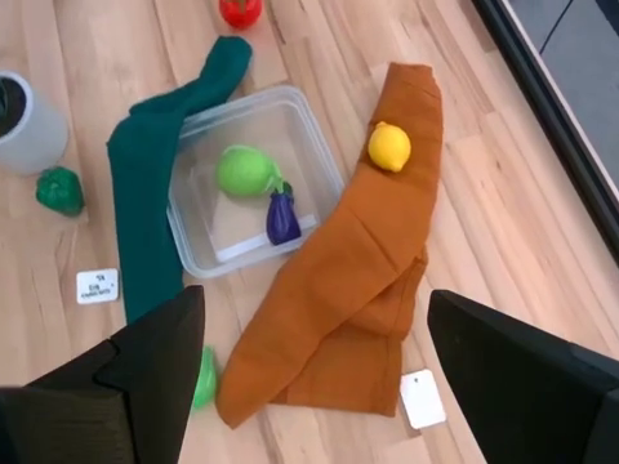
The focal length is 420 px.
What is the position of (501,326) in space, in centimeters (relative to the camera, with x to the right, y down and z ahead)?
(3.8, 1.9, 8.6)

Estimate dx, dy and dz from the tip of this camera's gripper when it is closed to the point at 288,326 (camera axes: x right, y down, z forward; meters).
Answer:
(-0.022, 0.071, 0.289)

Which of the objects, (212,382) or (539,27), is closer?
(212,382)

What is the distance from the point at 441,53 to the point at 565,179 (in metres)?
0.21

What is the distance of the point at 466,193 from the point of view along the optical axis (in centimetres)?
48.0

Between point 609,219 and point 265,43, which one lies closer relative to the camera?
point 609,219

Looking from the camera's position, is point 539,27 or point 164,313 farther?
point 539,27

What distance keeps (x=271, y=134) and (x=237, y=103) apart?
0.07m

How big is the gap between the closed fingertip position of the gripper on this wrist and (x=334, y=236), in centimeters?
27.7

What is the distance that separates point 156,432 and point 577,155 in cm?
53.1

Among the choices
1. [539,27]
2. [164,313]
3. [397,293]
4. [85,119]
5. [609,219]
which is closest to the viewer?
[164,313]

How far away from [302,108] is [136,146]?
0.17 m

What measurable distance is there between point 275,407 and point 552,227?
35.1 centimetres

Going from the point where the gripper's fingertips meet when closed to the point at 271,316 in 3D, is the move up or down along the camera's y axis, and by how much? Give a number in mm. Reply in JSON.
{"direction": "down", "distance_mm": 61}

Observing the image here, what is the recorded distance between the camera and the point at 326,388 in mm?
413

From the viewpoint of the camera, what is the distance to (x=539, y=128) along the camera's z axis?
1.653ft

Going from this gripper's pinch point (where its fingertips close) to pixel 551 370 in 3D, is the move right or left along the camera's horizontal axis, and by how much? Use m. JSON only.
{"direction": "right", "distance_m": 0.039}

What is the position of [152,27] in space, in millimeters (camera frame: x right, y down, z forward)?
(-211, -274, 544)

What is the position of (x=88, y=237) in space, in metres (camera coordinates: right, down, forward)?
(-0.255, 0.007, 0.460)

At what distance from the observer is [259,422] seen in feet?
1.34

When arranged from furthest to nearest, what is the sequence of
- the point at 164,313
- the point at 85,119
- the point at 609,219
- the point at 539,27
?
the point at 539,27 > the point at 85,119 > the point at 609,219 > the point at 164,313

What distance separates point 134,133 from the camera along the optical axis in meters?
0.42

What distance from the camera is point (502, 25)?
0.52 m

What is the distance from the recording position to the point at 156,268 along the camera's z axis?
15.79 inches

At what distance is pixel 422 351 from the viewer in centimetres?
43.1

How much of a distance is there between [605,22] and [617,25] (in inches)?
1.51

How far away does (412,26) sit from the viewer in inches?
21.33
